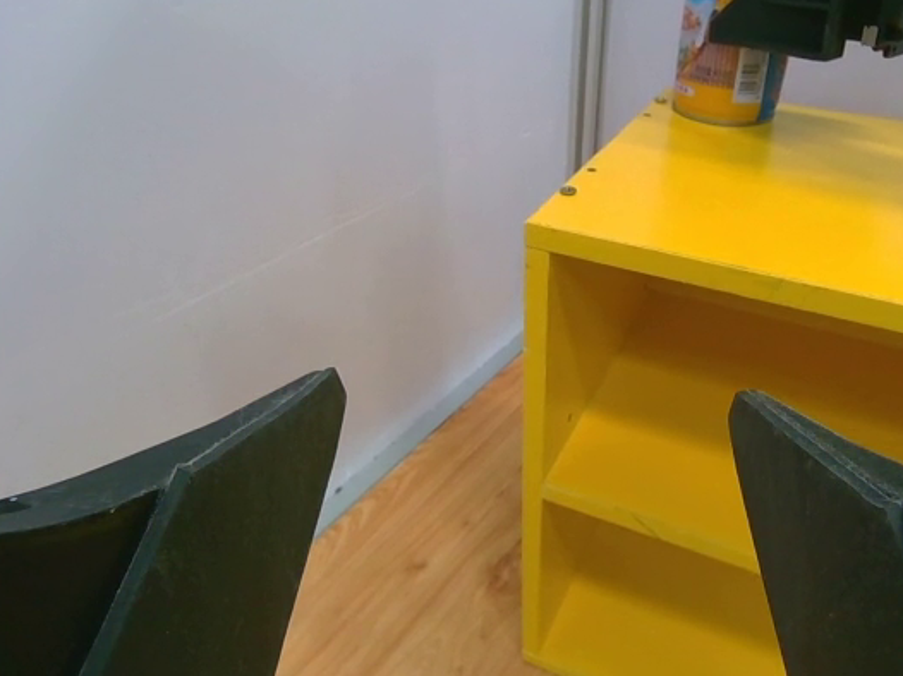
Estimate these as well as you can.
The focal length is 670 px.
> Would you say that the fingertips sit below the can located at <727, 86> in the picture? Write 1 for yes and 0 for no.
1
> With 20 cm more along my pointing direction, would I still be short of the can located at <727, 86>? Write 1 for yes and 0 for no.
1
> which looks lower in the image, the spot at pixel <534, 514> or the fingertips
the spot at pixel <534, 514>
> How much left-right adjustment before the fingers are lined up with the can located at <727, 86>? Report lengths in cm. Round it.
11 right
